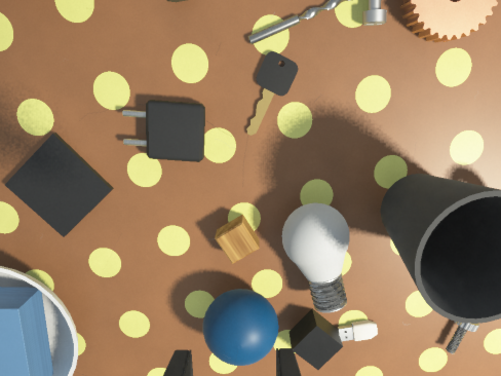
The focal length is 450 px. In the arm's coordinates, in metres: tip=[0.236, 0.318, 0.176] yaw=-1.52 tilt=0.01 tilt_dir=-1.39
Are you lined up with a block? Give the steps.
Block: at (237, 238)
Spot straight below the gripper: (242, 237)
Error right in the image ~ -0.004 m
Error up in the image ~ -0.001 m
Image right, in the arm's axes = (cos(yaw), sin(yaw)) = (cos(-1.52), sin(-1.52)) = (0.051, -0.999)
Image up, in the arm's axes = (-sin(yaw), cos(yaw)) = (0.999, 0.051)
Move = error right * image right + error up * image up = -0.004 * (0.051, -0.999) + (-0.001) * (0.999, 0.051) = (-0.001, 0.004) m
New position = tip + move = (0.236, 0.318) + (-0.001, 0.004) = (0.235, 0.322) m
Length of the move = sqrt((-0.001)**2 + 0.004**2) = 0.004 m
Lined up (within 0.02 m)? 0.004 < 0.02, so yes
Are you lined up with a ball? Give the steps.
Ball: at (240, 327)
Spot straight below the gripper: (242, 237)
Error right in the image ~ -0.002 m
Error up in the image ~ -0.055 m
Image right, in the arm's axes = (cos(yaw), sin(yaw)) = (cos(-1.52), sin(-1.52)) = (0.051, -0.999)
Image up, in the arm's axes = (-sin(yaw), cos(yaw)) = (0.999, 0.051)
Move = error right * image right + error up * image up = -0.002 * (0.051, -0.999) + (-0.055) * (0.999, 0.051) = (-0.055, -0.001) m
New position = tip + move = (0.236, 0.318) + (-0.055, -0.001) = (0.181, 0.317) m
Length of the move = sqrt((-0.055)**2 + (-0.001)**2) = 0.055 m
Lined up (within 0.02 m)? 0.055 >= 0.02, so no
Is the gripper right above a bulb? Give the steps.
Bulb: at (319, 252)
Spot straight below the gripper: (242, 237)
Error right in the image ~ 0.052 m
Error up in the image ~ -0.003 m
Image right, in the arm's axes = (cos(yaw), sin(yaw)) = (cos(-1.52), sin(-1.52)) = (0.051, -0.999)
Image up, in the arm's axes = (-sin(yaw), cos(yaw)) = (0.999, 0.051)
Move = error right * image right + error up * image up = 0.052 * (0.051, -0.999) + (-0.003) * (0.999, 0.051) = (0.000, -0.052) m
New position = tip + move = (0.236, 0.318) + (0.000, -0.052) = (0.236, 0.266) m
Length of the move = sqrt(0.000**2 + (-0.052)**2) = 0.052 m
Lined up (within 0.02 m)? 0.052 >= 0.02, so no
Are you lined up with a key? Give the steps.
Key: at (272, 84)
Spot straight below the gripper: (242, 237)
Error right in the image ~ 0.022 m
Error up in the image ~ 0.102 m
Image right, in the arm's axes = (cos(yaw), sin(yaw)) = (cos(-1.52), sin(-1.52)) = (0.051, -0.999)
Image up, in the arm's axes = (-sin(yaw), cos(yaw)) = (0.999, 0.051)
Move = error right * image right + error up * image up = 0.022 * (0.051, -0.999) + 0.102 * (0.999, 0.051) = (0.103, -0.017) m
New position = tip + move = (0.236, 0.318) + (0.103, -0.017) = (0.339, 0.301) m
Length of the move = sqrt(0.103**2 + (-0.017)**2) = 0.104 m
Lined up (within 0.02 m)? 0.104 >= 0.02, so no
